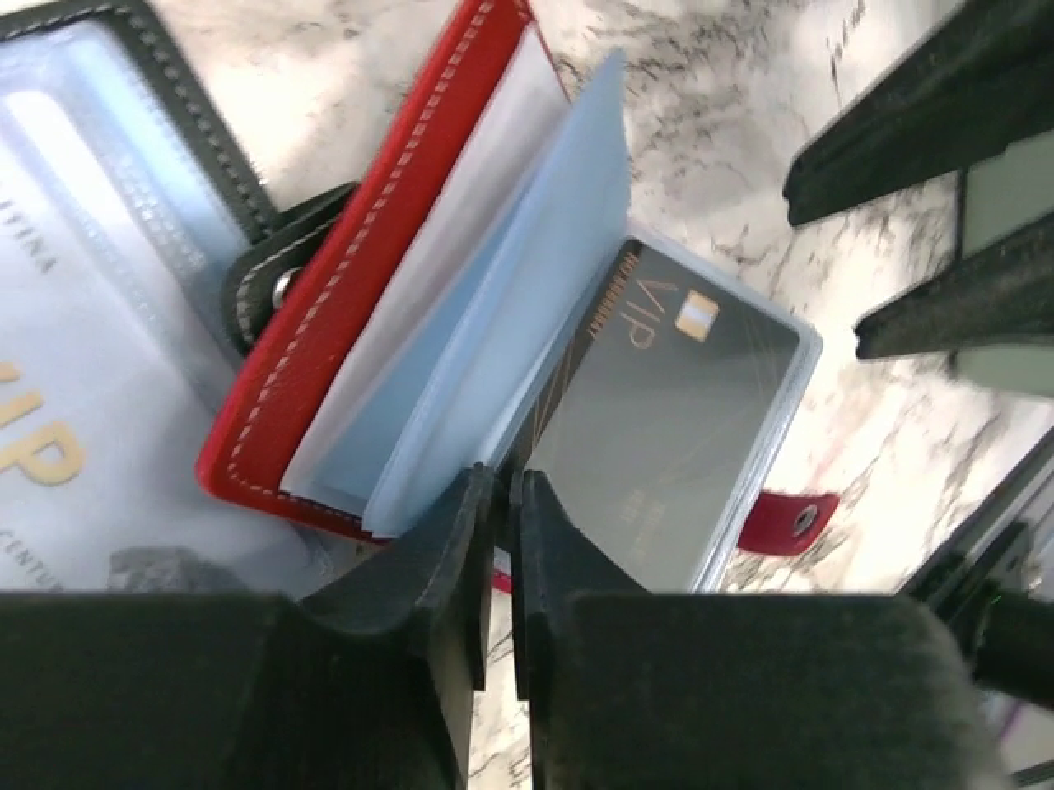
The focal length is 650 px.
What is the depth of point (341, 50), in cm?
12.8
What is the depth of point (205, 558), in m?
0.109
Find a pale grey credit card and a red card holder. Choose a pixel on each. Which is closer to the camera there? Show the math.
Pale grey credit card: pixel (646, 420), depth ≈ 16.1 cm
Red card holder: pixel (290, 369), depth ≈ 9.7 cm
Comparison: 9.7 < 16.1
Answer: red card holder
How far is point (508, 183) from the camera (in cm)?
12.5
